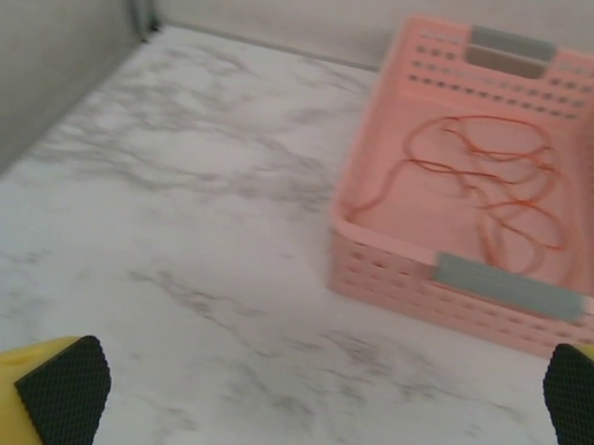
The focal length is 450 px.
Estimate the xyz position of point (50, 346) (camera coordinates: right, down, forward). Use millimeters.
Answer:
(-47, 24, 87)

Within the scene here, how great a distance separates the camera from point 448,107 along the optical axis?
46.4 cm

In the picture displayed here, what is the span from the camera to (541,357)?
28.7cm

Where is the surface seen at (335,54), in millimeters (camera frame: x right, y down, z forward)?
(47, -202, 538)

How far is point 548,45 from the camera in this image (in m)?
0.402

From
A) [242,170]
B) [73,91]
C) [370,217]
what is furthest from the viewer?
[73,91]

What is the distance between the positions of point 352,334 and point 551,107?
319 millimetres

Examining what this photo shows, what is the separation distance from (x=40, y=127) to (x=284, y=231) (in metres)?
0.286

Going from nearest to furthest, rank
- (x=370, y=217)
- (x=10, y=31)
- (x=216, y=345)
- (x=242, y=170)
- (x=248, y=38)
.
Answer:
(x=216, y=345), (x=370, y=217), (x=242, y=170), (x=10, y=31), (x=248, y=38)

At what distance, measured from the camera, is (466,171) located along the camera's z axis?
1.315 ft

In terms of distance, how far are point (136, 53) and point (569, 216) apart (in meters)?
0.508

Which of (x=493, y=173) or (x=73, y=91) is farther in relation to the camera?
(x=73, y=91)

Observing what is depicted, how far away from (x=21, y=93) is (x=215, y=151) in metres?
0.204

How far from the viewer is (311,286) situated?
0.319m

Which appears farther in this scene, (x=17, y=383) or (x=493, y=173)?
(x=493, y=173)

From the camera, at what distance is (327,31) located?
528 millimetres

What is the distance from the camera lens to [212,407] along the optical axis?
0.262 m

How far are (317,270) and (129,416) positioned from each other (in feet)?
0.493

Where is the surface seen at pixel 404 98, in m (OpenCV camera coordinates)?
(0.114, -0.131, 0.469)

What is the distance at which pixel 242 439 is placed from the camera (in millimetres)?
252

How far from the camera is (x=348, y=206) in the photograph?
0.318 metres

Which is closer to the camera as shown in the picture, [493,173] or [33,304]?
[33,304]

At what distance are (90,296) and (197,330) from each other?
0.078 meters
